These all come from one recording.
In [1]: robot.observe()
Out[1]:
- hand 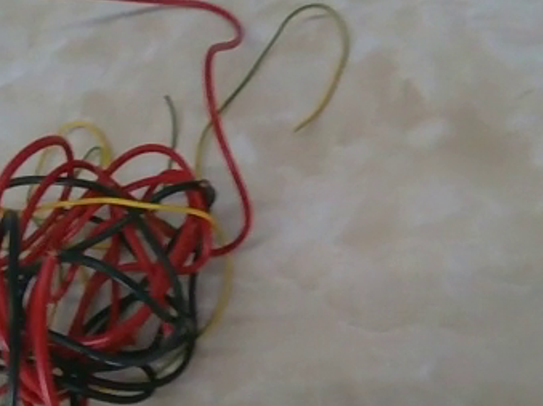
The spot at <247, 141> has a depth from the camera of 28.3 centimeters.
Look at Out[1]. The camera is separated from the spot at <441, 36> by 27.9 centimeters.
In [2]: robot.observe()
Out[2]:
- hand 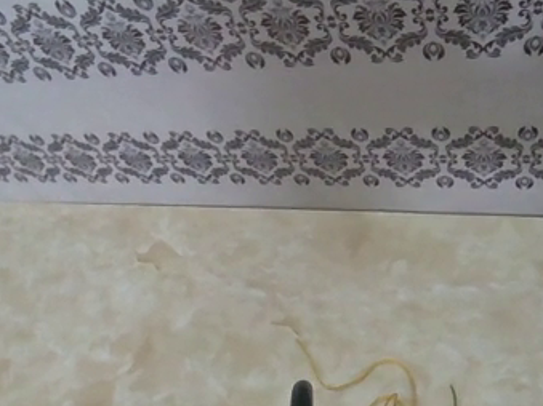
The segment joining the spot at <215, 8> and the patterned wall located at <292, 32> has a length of 5.1 centimeters.
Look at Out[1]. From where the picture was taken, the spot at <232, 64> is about 29.7 centimeters away.
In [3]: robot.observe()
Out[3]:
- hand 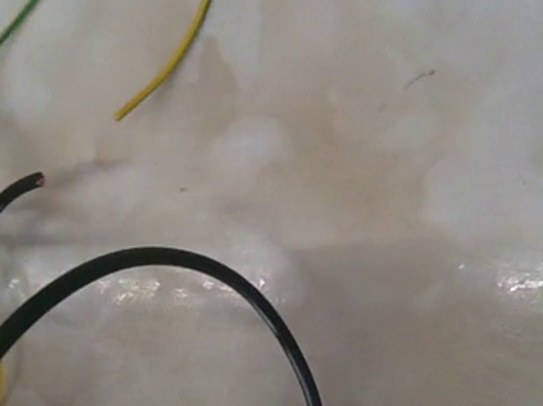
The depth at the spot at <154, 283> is 15.4 centimeters.
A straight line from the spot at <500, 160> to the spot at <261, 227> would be 5.6 centimeters long.
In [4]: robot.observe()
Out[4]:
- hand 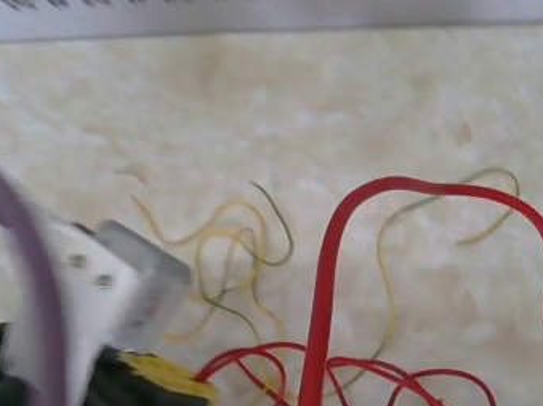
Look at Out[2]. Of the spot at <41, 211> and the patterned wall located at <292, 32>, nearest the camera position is the patterned wall located at <292, 32>.
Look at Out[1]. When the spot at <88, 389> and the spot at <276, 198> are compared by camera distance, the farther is the spot at <276, 198>.
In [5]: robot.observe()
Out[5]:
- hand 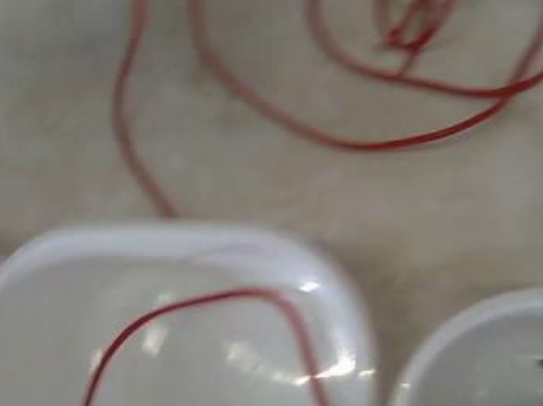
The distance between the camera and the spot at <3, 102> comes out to 35.5 centimeters.
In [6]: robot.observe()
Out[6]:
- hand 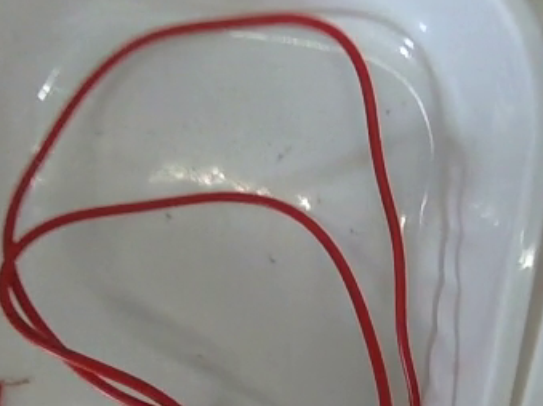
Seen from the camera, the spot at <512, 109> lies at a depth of 13.6 centimeters.
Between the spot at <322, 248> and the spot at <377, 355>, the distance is 3.8 centimeters.
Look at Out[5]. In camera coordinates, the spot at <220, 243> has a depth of 23.6 centimeters.
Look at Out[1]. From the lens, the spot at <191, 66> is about 30.1 centimeters away.
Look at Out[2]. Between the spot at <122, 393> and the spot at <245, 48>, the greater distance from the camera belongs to the spot at <122, 393>.
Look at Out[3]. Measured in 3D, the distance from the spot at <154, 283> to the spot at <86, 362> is 2.8 centimeters.
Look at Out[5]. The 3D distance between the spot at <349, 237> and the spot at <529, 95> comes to 9.6 centimeters.
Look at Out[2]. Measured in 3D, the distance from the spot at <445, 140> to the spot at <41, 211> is 43.2 centimeters.
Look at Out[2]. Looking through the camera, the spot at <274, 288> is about 53.8 centimeters away.
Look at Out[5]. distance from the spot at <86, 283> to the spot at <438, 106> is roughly 17.2 centimeters
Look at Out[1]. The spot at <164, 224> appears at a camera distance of 26.4 centimeters.
